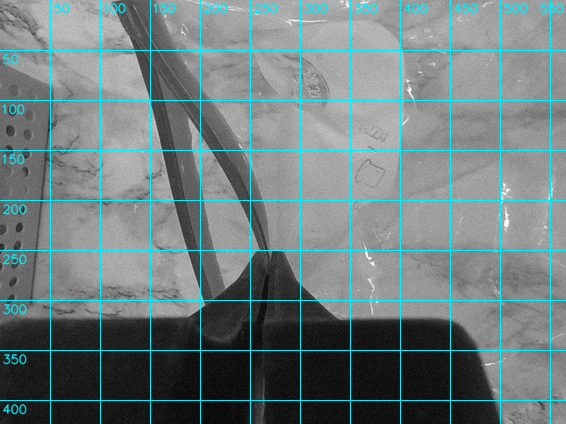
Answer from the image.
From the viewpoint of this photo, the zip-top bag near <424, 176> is 0.255 metres away.
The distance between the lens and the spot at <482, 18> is 0.245 metres.
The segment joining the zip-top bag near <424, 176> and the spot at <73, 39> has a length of 0.302 metres.
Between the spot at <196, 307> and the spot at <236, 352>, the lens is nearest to the spot at <236, 352>.
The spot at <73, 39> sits 0.283 metres from the camera.
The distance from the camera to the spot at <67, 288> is 0.294 metres.
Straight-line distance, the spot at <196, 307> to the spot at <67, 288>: 0.116 metres.
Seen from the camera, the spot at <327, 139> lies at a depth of 0.262 metres.
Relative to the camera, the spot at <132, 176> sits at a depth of 0.282 metres.
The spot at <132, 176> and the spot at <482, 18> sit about 0.290 metres from each other.
